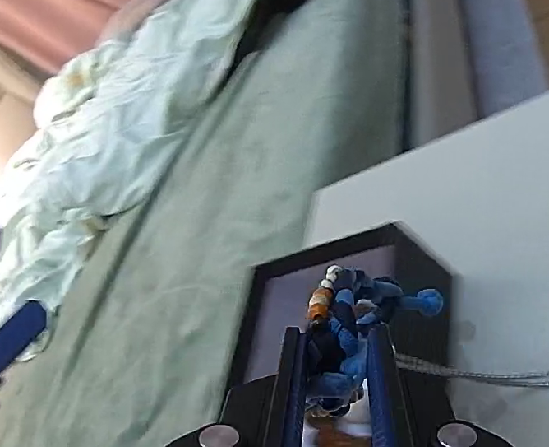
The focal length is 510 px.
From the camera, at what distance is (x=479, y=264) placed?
253mm

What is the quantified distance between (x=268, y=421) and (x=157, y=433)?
0.369 meters

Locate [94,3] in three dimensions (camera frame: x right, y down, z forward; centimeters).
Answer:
(-78.8, -92.2, 192.6)

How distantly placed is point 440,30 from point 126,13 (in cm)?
127.5

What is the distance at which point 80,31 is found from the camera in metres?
2.065

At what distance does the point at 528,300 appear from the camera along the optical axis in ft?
0.721

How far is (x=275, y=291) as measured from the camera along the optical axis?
29.9cm

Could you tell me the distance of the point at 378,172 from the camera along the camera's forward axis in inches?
14.14

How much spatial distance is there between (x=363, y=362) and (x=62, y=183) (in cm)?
88.9

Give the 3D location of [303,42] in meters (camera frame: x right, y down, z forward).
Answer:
(0.035, -0.235, 0.629)

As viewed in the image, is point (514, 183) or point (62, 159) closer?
point (514, 183)

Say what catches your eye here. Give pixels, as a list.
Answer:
- blue bracelet [357, 325]

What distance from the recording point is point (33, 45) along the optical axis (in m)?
2.134

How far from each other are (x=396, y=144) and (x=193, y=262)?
0.847ft

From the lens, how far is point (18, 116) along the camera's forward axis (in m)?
2.265

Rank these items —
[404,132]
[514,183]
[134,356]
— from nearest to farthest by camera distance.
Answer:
[514,183] < [134,356] < [404,132]

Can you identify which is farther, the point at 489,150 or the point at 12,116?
the point at 12,116

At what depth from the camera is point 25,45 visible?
2.134 metres
